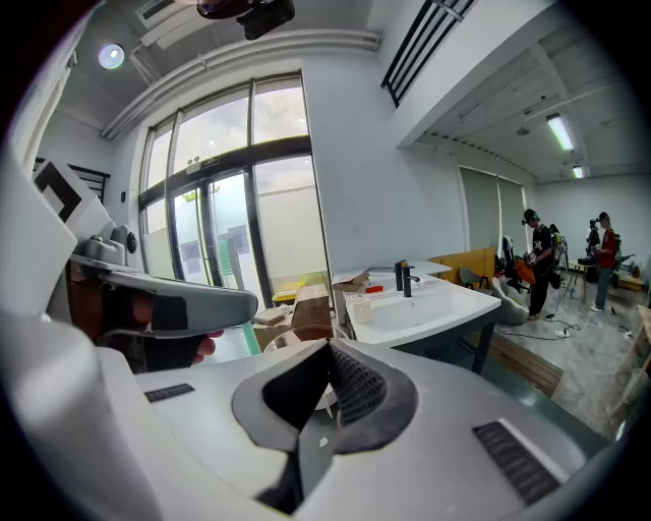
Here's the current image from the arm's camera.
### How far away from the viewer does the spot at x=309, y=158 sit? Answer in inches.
81.1 inches

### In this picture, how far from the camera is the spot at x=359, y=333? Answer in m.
0.574 metres

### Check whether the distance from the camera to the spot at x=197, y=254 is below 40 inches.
no

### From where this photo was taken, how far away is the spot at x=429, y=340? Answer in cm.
48.7 centimetres

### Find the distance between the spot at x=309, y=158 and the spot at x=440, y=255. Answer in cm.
253.4 centimetres

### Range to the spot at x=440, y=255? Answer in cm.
210.4 centimetres

